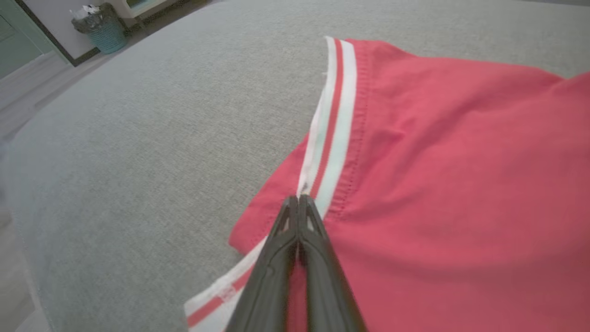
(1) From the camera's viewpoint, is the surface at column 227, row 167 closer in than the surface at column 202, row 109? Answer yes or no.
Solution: Yes
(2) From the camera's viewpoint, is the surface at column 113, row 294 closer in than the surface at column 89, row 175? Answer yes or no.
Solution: Yes
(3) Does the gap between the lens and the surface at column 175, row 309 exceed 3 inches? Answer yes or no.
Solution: Yes
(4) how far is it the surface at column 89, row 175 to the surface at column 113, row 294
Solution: 4.5 inches
